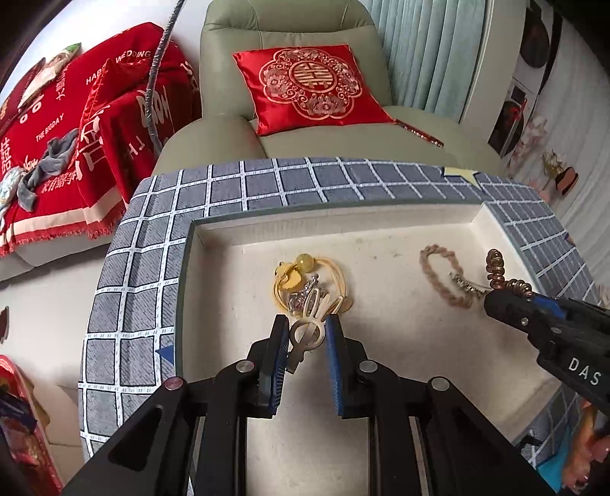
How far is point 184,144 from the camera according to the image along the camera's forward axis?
0.396 metres

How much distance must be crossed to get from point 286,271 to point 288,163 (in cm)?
16.0

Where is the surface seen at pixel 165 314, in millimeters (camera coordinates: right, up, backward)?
(-106, -40, -150)

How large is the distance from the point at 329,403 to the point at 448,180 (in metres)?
0.316

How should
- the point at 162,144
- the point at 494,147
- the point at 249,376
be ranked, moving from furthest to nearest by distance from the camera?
the point at 494,147 > the point at 162,144 > the point at 249,376

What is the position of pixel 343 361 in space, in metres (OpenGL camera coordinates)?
(0.013, -0.037, -0.079)

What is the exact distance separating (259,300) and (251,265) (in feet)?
0.097

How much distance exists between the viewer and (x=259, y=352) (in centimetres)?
8.7

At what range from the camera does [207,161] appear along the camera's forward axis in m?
0.354

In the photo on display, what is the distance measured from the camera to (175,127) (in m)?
0.757

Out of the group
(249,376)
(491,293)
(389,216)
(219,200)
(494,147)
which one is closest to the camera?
(249,376)

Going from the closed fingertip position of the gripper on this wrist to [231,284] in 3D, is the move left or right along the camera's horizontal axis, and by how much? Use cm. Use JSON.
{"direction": "left", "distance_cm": 5.5}

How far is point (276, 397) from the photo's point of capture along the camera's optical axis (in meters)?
0.069

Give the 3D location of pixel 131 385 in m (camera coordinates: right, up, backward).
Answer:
(-0.125, -0.088, -0.114)

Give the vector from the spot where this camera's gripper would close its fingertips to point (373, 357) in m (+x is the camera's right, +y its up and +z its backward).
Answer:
(0.042, -0.027, -0.007)

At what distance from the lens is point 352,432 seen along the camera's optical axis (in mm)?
110

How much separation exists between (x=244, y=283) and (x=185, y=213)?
0.112m

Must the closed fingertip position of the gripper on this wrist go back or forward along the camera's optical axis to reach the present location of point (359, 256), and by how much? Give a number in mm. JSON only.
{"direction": "forward", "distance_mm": 52}

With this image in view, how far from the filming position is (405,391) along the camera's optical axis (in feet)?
0.212

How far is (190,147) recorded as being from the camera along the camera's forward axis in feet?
1.270

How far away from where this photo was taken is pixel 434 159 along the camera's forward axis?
1.574ft

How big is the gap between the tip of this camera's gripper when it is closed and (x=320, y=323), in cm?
0.7

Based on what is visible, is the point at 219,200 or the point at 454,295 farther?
the point at 219,200

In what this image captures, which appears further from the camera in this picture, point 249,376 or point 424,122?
point 424,122

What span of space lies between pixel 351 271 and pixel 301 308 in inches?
2.03

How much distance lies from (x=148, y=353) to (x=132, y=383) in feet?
0.093
